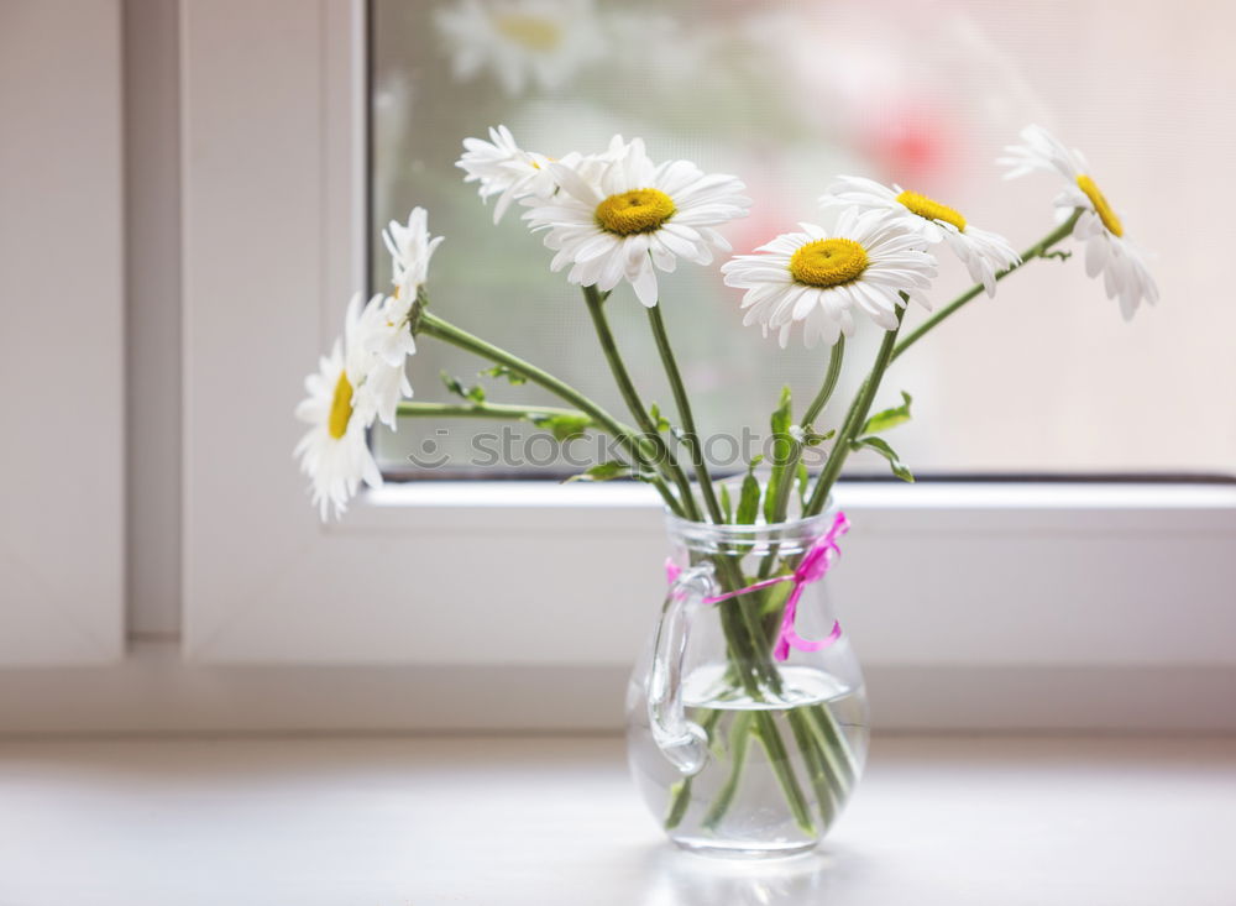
Looking at this photo, what's the depth of the bouquet of daisies located at (x=785, y=299)? Measure in centimetres. Number only. -> 49.4
Looking at this photo, what's the depth of the white daisy located at (x=633, y=218)? Measure in centimetres. Number only. -> 50.8
Looking at this photo, what's the depth of the vase handle located at (x=669, y=673)? Measure in centimetres. Number only. -> 52.5
Looking at this photo, what's the depth of the clear glass jug located at (x=745, y=698)? Measure in centimetres. Number only. -> 53.9
Looking at this photo, what's the depth of the spot at (x=137, y=98)? Measure in centimetres. Number only. -> 65.5
Looking at this photo, what's the depth of the pink ribbon located at (x=800, y=581)? Measure in centimetres. Number only. -> 54.2
